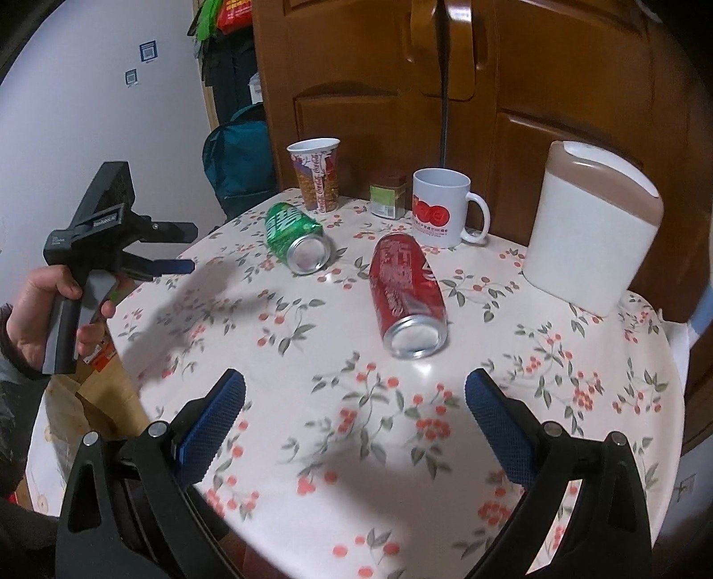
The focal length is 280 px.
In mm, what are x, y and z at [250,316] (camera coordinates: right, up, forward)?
(-128, -26, 326)

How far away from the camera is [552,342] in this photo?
26.2 cm

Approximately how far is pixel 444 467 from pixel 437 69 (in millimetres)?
512

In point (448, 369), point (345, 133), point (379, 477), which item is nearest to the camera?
point (379, 477)

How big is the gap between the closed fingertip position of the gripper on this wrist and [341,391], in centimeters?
12.9

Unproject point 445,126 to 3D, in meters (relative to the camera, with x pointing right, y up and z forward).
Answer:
(0.150, 0.275, 0.369)

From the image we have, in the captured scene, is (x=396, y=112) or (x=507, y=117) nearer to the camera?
(x=507, y=117)

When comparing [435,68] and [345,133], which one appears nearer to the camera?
[435,68]

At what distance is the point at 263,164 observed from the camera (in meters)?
0.69

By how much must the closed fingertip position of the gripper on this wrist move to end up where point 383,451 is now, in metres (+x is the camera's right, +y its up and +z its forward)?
(0.024, -0.094, 0.073)

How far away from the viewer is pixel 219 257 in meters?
0.44

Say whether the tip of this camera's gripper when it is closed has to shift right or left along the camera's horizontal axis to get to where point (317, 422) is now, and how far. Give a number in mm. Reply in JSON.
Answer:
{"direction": "left", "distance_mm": 33}

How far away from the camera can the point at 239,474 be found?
0.616 ft

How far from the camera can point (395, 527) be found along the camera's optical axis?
0.15m

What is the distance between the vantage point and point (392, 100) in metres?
0.39

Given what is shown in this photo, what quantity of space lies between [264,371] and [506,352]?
261mm

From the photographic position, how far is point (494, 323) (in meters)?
0.29

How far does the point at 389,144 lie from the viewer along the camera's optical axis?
450mm

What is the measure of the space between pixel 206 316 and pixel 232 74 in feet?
5.28

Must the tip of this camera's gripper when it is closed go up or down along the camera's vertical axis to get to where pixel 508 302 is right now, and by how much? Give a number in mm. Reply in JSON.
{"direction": "up", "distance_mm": 28}

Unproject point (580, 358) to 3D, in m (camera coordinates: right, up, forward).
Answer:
(0.272, -0.075, 0.239)

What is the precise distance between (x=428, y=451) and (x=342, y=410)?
0.08m

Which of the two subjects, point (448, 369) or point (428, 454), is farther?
point (448, 369)

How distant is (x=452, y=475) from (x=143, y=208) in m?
2.18

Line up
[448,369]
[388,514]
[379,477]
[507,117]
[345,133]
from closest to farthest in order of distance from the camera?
[388,514] < [379,477] < [448,369] < [507,117] < [345,133]

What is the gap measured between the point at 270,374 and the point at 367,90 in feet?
1.58

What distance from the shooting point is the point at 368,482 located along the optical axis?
185 mm
